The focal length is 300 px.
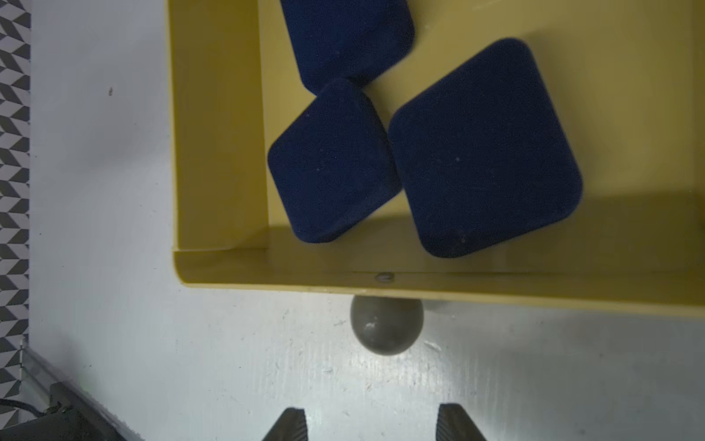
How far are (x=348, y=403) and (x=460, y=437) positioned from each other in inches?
3.79

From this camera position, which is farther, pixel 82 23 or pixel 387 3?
pixel 82 23

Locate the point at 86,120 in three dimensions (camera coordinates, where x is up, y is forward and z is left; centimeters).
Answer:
(10.9, 36.4, 31.7)

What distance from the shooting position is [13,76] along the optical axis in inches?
19.73

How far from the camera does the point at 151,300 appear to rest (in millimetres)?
266

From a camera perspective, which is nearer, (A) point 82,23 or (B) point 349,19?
(B) point 349,19

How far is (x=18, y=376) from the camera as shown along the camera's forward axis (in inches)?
18.81

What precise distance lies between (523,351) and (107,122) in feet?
1.397

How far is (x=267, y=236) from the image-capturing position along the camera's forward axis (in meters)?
0.186

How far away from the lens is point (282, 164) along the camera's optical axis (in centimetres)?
15.4

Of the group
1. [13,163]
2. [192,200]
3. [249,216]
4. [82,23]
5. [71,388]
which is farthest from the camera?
[13,163]

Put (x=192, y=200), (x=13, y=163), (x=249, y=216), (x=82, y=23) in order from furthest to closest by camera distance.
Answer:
1. (x=13, y=163)
2. (x=82, y=23)
3. (x=249, y=216)
4. (x=192, y=200)

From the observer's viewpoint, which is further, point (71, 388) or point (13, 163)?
point (13, 163)

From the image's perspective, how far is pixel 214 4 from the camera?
0.166 metres

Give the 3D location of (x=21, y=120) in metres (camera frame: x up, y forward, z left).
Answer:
(0.151, 0.506, 0.546)

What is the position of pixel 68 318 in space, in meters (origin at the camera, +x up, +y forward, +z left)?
(-0.118, 0.369, 0.364)

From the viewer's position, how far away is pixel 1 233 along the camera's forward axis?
480 mm

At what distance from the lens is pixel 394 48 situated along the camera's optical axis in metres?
0.135

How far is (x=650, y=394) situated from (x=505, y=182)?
82mm

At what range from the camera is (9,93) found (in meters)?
0.497

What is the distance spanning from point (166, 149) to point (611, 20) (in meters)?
0.296

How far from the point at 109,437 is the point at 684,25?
1.533ft

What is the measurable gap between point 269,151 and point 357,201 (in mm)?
60
